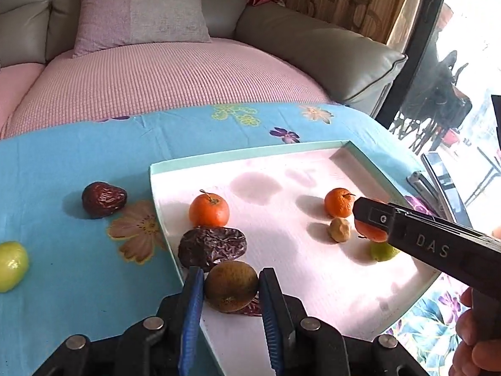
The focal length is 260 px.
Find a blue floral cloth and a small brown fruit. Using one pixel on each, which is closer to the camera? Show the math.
Blue floral cloth: at (46, 178), depth ≈ 24.5 cm
Small brown fruit: at (230, 285), depth ≈ 11.5 cm
Depths: 11.5 < 24.5
Closer to the camera: small brown fruit
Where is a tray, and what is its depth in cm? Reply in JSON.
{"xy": [248, 154], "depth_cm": 29.1}
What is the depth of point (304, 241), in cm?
24.9
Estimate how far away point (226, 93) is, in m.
0.472
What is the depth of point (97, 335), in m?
0.158
